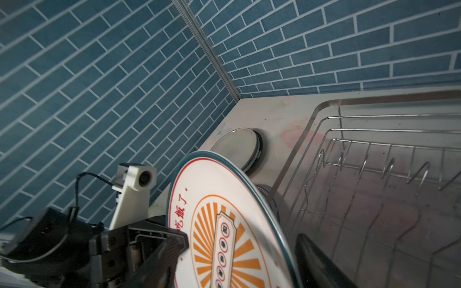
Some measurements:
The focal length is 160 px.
lateral correction for the top plate at <218, 209> = left 1.2 cm
the dish rack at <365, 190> side relative to gripper (left/right) = right
the dish rack along-axis distance ahead of gripper = 17.1 cm
